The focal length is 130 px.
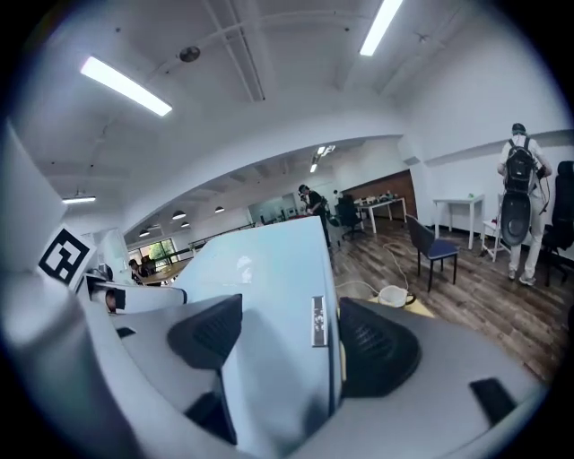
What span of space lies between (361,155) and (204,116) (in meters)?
5.220

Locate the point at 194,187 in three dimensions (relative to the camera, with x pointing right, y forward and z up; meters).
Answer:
(-1.997, 2.439, 0.905)

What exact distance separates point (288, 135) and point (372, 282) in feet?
9.243

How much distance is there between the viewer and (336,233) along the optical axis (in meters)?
4.416

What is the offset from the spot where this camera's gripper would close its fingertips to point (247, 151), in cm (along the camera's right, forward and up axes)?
(-77.0, 218.9, 157.1)

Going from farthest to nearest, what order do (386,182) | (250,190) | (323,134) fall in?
(250,190) → (386,182) → (323,134)

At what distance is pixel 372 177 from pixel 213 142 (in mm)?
5064

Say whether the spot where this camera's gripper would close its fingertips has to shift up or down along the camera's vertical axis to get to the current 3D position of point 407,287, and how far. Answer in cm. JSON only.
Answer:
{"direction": "down", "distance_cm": 64.1}

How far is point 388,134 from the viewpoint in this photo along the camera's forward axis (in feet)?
6.876

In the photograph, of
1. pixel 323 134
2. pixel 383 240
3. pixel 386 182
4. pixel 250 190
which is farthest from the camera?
pixel 250 190

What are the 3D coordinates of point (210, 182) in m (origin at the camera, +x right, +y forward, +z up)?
(-1.643, 2.506, 1.011)

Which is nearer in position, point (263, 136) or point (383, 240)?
point (263, 136)

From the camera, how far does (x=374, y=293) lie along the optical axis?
1.407 metres

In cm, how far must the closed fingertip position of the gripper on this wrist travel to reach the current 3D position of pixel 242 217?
717.9

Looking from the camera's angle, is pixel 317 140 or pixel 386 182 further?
pixel 386 182

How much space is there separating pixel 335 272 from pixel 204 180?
120.36 inches

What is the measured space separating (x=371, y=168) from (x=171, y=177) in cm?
607.0

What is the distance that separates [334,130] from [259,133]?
1.431 metres

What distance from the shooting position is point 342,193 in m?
6.701

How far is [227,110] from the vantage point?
83.67 inches

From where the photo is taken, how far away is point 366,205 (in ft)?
11.362

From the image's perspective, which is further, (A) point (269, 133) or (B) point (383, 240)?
(B) point (383, 240)

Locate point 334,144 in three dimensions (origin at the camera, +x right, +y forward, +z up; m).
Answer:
(0.905, 2.358, 1.719)

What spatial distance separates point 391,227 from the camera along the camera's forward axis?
3380mm

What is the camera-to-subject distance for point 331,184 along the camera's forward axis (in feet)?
21.945

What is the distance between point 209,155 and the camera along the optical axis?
2318mm

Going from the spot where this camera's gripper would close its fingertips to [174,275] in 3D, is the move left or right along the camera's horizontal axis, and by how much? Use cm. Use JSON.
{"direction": "left", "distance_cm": 185.1}
